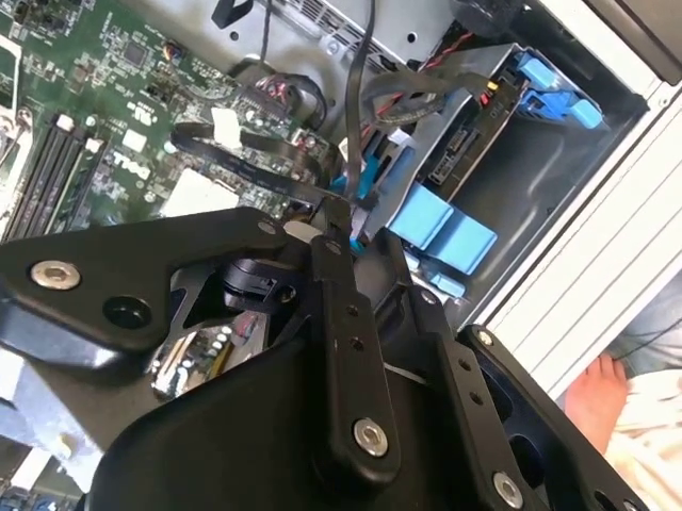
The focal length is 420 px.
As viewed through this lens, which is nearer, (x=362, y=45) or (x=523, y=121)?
(x=362, y=45)

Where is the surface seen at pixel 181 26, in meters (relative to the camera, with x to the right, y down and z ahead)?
(-0.109, -0.157, 0.286)

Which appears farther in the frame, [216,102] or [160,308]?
[216,102]

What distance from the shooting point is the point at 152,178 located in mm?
311

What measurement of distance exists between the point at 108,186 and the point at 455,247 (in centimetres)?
25.3

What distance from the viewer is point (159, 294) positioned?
74 millimetres

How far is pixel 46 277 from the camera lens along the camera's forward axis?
0.218ft

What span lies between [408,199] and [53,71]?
252 millimetres

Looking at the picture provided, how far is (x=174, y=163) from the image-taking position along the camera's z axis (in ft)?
1.007

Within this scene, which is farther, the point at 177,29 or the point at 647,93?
the point at 177,29

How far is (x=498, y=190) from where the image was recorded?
0.263 meters

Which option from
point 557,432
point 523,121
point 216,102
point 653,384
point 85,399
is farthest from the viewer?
point 653,384

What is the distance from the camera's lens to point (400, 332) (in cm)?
11.4

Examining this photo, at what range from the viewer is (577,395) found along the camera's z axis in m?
0.638

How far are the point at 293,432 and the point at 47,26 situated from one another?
0.320 metres

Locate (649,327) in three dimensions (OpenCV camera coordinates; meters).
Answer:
(0.508, 0.119, 0.685)

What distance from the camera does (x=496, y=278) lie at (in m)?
0.224

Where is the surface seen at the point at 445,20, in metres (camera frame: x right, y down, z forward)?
(0.057, -0.126, 0.225)

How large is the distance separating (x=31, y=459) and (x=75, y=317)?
31.1 centimetres

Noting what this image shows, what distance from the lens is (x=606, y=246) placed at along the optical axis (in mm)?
417

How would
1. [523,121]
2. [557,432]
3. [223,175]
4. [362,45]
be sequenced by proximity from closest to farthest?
[557,432]
[362,45]
[523,121]
[223,175]

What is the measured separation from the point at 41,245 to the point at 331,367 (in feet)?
0.177

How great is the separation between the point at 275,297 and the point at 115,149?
25.1 centimetres
